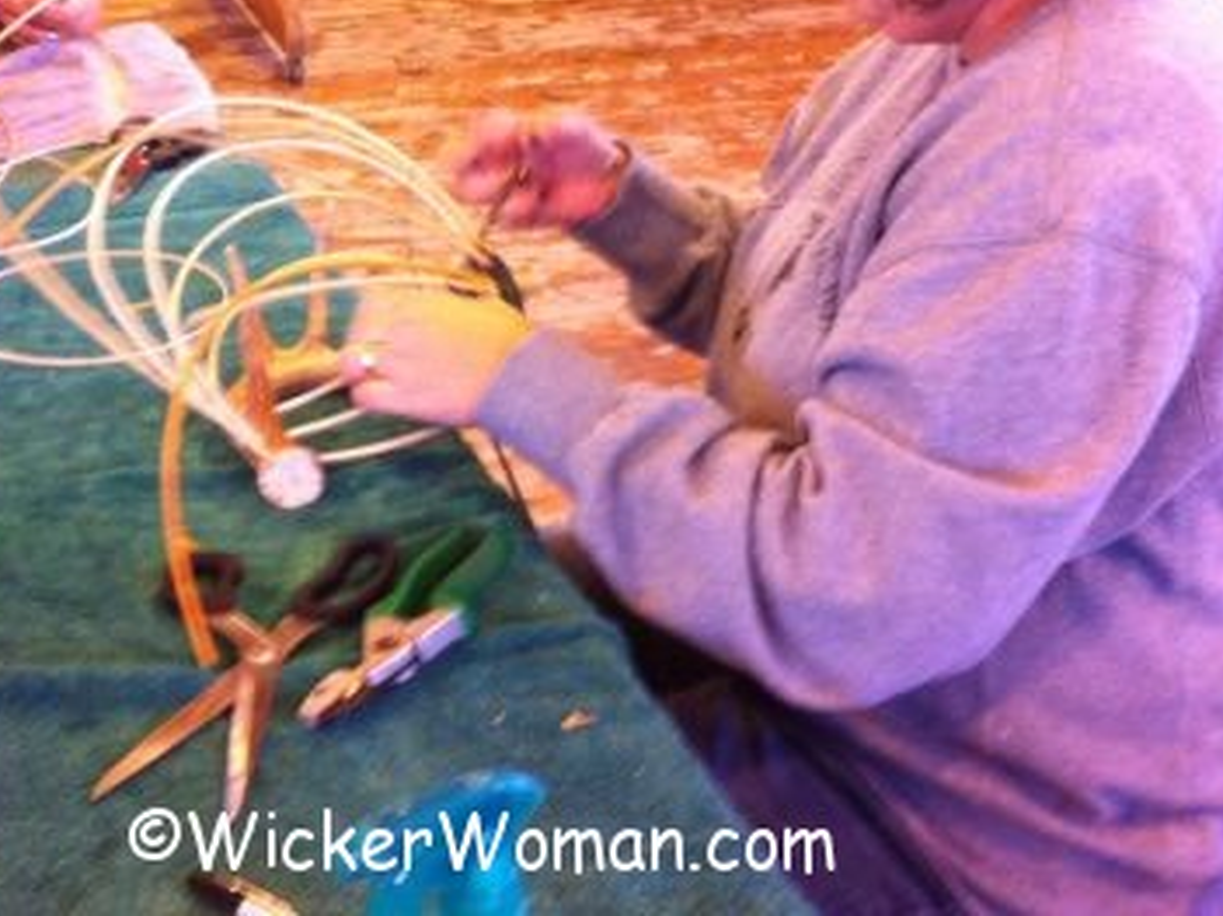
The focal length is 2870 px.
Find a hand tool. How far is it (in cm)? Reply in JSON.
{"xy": [259, 656], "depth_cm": 143.7}
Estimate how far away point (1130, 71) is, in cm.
144.0
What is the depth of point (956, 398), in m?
1.41
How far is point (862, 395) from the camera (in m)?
1.44
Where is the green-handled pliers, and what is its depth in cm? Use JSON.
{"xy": [416, 618], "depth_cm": 147.4}
